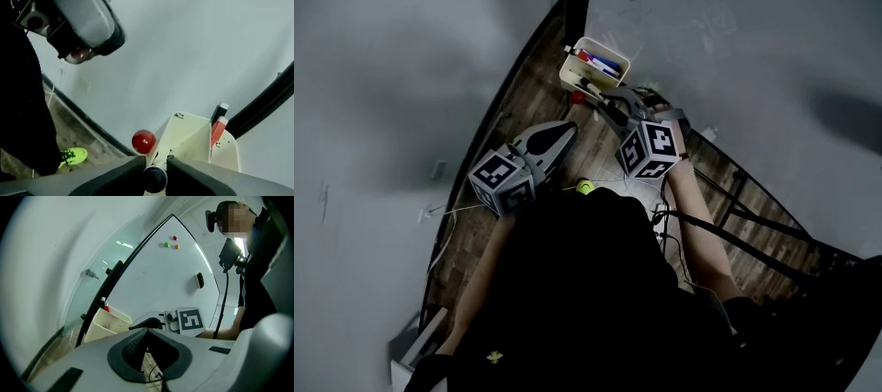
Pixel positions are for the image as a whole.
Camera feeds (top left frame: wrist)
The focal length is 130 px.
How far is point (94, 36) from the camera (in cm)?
7.2
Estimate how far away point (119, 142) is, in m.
0.966
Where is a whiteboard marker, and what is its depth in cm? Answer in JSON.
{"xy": [155, 180], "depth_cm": 9.1}
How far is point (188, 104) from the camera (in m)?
0.661
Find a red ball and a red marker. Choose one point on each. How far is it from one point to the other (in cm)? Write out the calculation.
Red ball: pixel (143, 141), depth ≈ 14.9 cm
Red marker: pixel (218, 128), depth ≈ 15.3 cm
Difference across the image ≈ 9.4 cm
Depth difference = 15.3 - 14.9 = 0.4 cm
Distance = sqrt(difference across the image^2 + depth difference^2) = sqrt(9.4^2 + 0.4^2) = 9.4 cm
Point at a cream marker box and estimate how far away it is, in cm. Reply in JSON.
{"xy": [187, 136], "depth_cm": 19.8}
